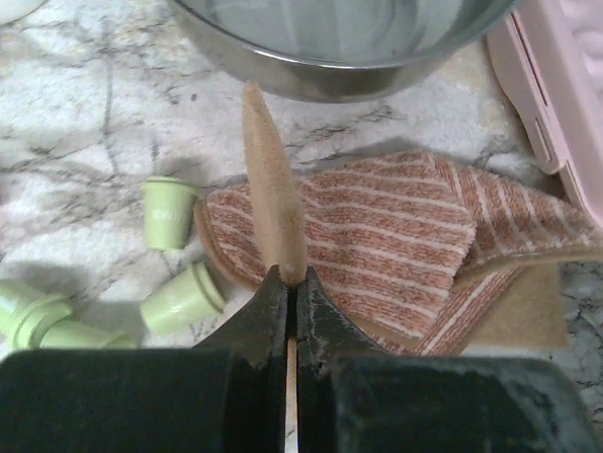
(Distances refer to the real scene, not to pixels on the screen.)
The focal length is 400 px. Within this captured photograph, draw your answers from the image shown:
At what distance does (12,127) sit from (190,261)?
161 millimetres

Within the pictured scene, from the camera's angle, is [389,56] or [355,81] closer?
[355,81]

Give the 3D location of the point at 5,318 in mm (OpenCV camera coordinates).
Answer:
(-159, 50, 210)

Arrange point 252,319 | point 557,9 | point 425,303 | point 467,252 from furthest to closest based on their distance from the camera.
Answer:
point 557,9 > point 467,252 > point 425,303 > point 252,319

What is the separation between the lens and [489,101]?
314 mm

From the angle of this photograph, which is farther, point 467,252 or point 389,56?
point 389,56

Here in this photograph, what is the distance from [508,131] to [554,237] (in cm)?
12.3

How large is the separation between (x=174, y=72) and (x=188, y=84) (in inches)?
0.60

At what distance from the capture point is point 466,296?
0.816ft

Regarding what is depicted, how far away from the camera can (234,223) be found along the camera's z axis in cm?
23.9

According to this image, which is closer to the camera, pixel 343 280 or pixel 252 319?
pixel 252 319

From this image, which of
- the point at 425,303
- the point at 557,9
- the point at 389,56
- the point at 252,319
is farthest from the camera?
the point at 389,56

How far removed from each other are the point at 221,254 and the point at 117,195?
0.311 ft

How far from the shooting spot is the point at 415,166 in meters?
0.25

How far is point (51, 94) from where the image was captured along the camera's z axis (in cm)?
28.5

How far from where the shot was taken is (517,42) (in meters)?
0.28

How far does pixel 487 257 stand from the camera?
0.22 metres

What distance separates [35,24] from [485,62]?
35.5 centimetres

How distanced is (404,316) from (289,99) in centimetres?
17.9

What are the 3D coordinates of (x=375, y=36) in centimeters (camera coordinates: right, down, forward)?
(6.1, -15.5, 32.6)

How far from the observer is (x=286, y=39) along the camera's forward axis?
12.64 inches

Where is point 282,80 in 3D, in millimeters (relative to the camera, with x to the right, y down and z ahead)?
(-12, -90, 246)

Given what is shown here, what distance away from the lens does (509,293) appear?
256 mm
